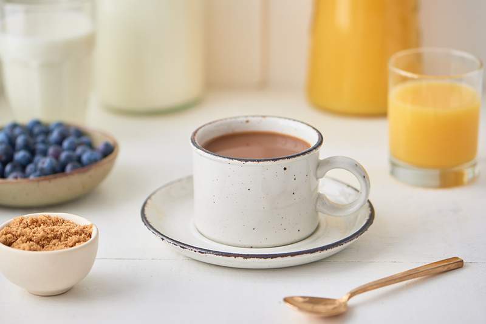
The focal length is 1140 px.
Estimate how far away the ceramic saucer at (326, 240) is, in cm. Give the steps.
Edge pixels: (141, 219), (373, 222)
Real size across the line of sight ≈ 16.3 cm
Apparent size = √((373 − 141)² + (222 − 219)²) = 232 px
Distance from the camera = focal length × real size ÷ apparent size = 1140 × 16.3 ÷ 232 = 80.1 cm
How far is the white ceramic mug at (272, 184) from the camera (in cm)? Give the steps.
Edge pixels: (192, 182), (370, 182)
Real size across the line of sight ≈ 12.1 cm
Apparent size = 370 − 192 = 178 px
Distance from the camera = focal length × real size ÷ apparent size = 1140 × 12.1 ÷ 178 = 77.5 cm
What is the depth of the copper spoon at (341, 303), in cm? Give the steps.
Edge pixels: (290, 305), (463, 264)
Real size across the line of sight ≈ 11.4 cm
Apparent size = √((463 − 290)² + (305 − 264)²) = 178 px
Distance from the camera = focal length × real size ÷ apparent size = 1140 × 11.4 ÷ 178 = 73.0 cm
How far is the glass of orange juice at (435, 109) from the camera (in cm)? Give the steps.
Edge pixels: (435, 47), (435, 188)
Real size across the line of sight ≈ 11.2 cm
Apparent size = 188 − 47 = 141 px
Distance from the camera = focal length × real size ÷ apparent size = 1140 × 11.2 ÷ 141 = 90.6 cm
